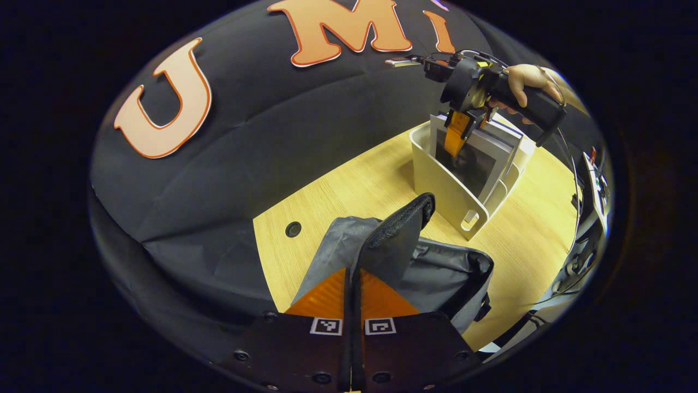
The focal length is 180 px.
**Give me the range from the camera to the white bookshelf located at [444, 188].**
Approximately 32.4 cm

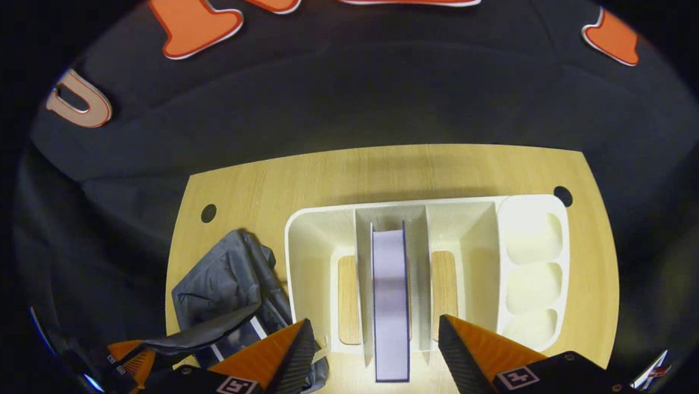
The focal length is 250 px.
**Give me the range from the camera to the schoolbag located at [225, 281].**
Approximately 41.1 cm

